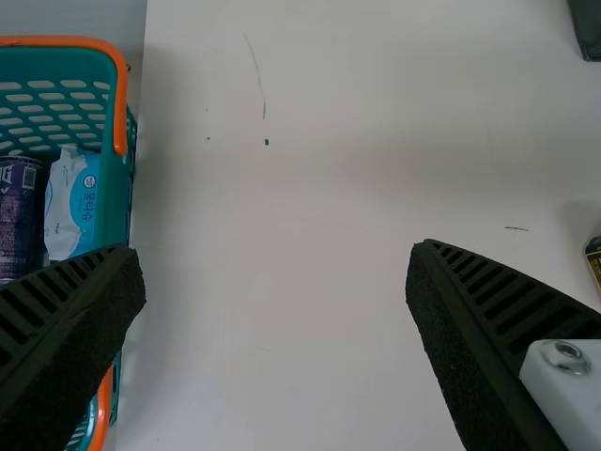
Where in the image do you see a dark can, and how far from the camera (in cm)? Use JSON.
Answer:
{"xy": [19, 216], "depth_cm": 42.4}

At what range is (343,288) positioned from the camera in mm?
328

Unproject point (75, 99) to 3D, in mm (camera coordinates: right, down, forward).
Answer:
(-215, -115, 347)

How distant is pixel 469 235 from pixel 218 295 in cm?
23.9

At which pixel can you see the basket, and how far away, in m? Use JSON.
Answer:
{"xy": [117, 179], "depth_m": 0.298}

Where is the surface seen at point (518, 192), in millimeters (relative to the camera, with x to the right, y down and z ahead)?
(217, -27, 361)

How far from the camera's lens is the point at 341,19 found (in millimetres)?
403

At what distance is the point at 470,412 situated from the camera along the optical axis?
73mm

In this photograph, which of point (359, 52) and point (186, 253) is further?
point (359, 52)

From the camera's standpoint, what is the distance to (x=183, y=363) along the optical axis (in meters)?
0.30

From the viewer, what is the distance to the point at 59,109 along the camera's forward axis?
362 millimetres

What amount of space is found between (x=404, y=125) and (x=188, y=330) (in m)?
0.28

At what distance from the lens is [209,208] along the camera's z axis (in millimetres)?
341

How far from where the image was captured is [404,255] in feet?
1.11

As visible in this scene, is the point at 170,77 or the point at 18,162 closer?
the point at 170,77

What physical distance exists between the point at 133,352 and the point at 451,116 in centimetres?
37.6

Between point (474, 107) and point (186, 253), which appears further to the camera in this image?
point (474, 107)

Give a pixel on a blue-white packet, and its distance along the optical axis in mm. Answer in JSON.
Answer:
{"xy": [74, 201], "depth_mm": 451}

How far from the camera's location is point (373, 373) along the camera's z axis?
31.1 cm

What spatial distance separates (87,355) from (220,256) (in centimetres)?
24.8
